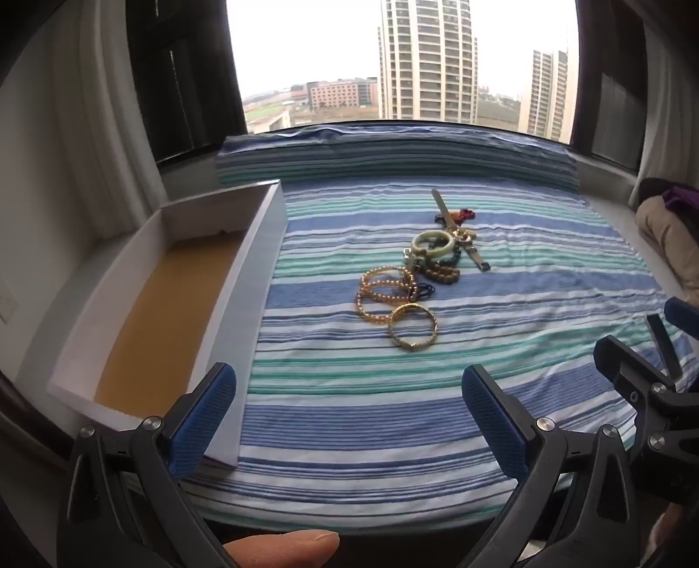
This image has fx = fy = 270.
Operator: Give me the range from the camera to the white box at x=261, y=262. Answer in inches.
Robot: ~15.0 in
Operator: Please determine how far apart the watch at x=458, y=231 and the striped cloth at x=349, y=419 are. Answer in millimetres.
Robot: ~378 mm
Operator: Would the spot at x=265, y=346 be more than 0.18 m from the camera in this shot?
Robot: yep
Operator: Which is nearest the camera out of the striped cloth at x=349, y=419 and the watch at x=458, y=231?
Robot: the striped cloth
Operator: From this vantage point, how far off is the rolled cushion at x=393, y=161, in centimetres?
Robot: ~67.3 cm
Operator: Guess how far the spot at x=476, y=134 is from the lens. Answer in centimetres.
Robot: ~63.2 cm
